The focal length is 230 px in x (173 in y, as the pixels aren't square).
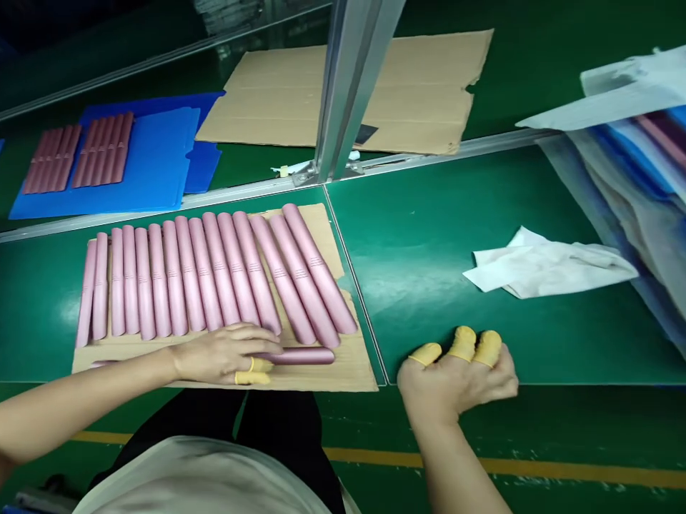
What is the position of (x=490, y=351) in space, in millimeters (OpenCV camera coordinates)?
(155, 146, 373)

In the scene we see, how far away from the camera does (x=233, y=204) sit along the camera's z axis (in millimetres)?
387

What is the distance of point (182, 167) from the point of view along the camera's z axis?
1.274ft

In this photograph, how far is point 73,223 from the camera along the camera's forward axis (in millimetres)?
310

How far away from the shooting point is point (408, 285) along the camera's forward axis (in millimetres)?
396

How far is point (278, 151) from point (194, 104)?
0.293 metres

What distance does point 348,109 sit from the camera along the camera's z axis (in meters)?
0.266

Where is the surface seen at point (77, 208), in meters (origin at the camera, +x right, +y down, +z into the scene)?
(-0.583, -0.152, 0.323)

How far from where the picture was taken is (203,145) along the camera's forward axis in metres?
0.412

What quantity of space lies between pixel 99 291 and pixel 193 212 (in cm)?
27.8

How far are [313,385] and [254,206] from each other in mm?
376

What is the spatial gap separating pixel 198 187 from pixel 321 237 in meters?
0.281

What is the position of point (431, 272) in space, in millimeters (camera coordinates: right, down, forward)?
(110, 28, 409)

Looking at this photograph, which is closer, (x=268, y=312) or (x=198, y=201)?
(x=268, y=312)

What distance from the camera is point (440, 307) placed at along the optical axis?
39.3cm

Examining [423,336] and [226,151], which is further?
[226,151]

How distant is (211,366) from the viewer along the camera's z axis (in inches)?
8.75

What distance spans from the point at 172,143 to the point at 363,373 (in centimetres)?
66.5

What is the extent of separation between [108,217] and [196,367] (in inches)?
17.24

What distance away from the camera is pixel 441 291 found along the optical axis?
1.318 ft
